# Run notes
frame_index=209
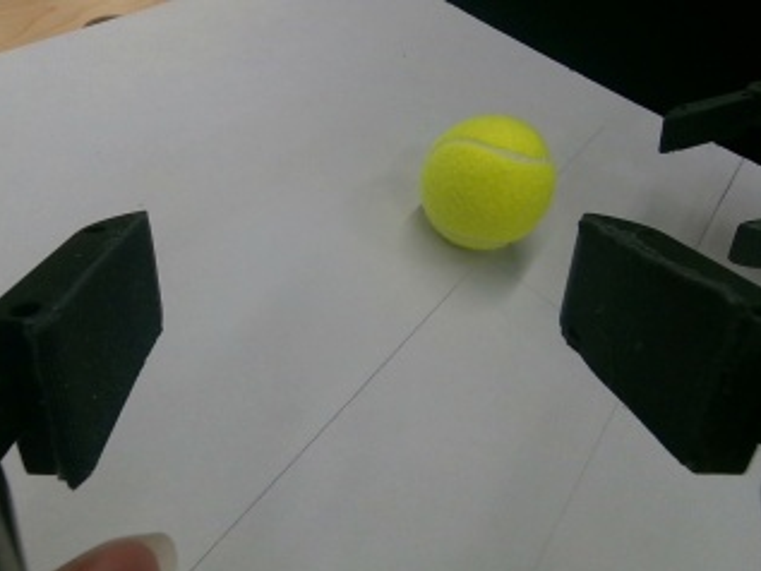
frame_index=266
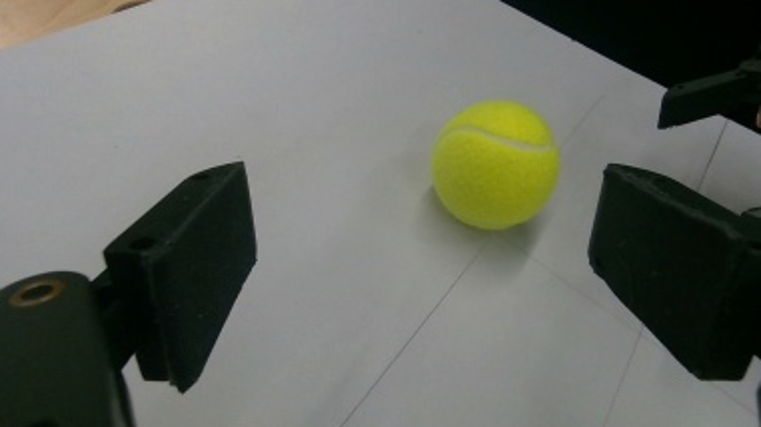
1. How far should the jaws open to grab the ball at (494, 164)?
Approx. 6.1 cm.
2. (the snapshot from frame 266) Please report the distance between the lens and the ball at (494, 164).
Approx. 20.1 cm.
